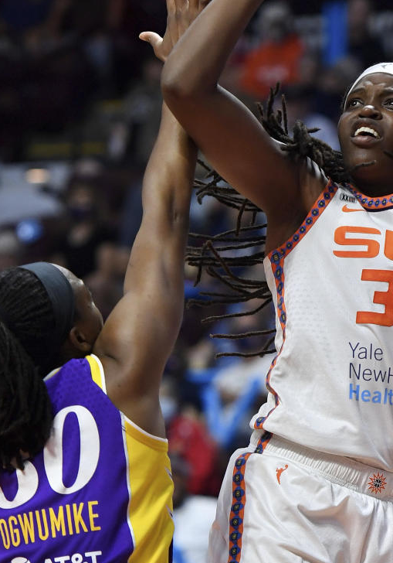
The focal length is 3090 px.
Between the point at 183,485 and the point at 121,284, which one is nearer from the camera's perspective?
the point at 183,485

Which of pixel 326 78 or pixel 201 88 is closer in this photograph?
pixel 201 88

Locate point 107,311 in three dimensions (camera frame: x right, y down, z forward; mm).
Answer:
(-578, 194, 20158)

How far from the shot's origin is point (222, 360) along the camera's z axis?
2005cm

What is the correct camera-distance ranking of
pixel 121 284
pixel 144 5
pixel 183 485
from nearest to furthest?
1. pixel 183 485
2. pixel 121 284
3. pixel 144 5

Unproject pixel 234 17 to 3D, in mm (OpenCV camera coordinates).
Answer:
(83, -580, 6809)

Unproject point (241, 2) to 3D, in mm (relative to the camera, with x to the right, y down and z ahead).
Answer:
(99, -612, 6809)

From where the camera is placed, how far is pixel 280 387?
23.3ft

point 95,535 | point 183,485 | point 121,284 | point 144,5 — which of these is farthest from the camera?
point 144,5

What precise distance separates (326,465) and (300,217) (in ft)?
2.18

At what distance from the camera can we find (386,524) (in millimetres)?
6932

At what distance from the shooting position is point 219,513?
7.28 m

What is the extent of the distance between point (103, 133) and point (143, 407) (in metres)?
21.4

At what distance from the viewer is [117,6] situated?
29551 mm

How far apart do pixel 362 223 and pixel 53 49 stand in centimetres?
2163

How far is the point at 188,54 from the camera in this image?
6.80 m

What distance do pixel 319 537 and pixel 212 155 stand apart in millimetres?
889

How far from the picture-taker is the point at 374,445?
6.88 metres

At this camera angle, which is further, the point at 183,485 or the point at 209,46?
the point at 183,485

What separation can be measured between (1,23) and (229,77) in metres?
4.95

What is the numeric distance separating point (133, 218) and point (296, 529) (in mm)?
15565

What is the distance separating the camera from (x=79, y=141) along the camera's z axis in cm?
2808

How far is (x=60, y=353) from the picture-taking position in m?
6.88
